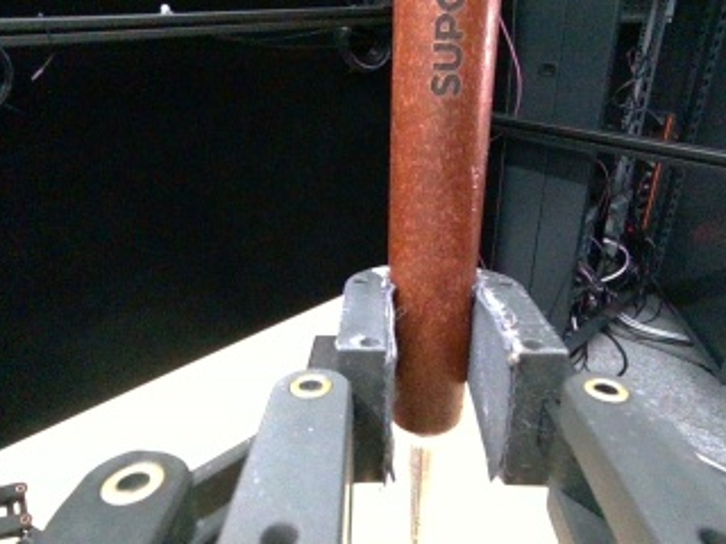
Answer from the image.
- extra camera distance pixel x=652, y=361 compared to pixel x=284, y=53: 0.525m.
- straight-line distance pixel x=150, y=436 to pixel x=652, y=361: 1.649m.
- depth difference (pixel x=693, y=234 farther than pixel x=150, y=436): 1.072m.
- pixel x=473, y=166 distance to camera: 0.087m.
- pixel x=450, y=114 camera distance: 0.083m.
- pixel x=677, y=223 depth from viewpoint: 1.668m.
- estimated 3D distance, pixel x=677, y=223 to pixel x=284, y=53: 1.425m.
